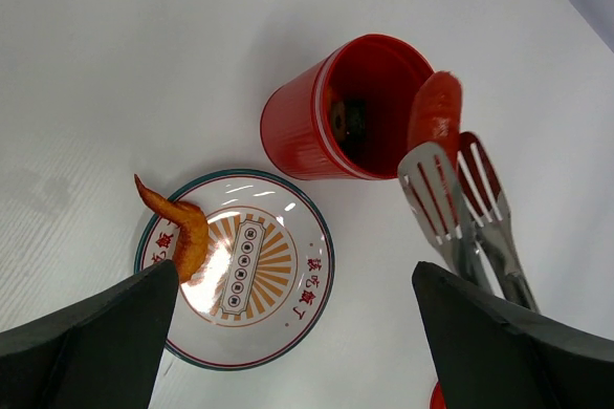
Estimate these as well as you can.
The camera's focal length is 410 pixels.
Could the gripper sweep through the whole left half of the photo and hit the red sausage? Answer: no
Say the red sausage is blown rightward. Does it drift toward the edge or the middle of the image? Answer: the edge
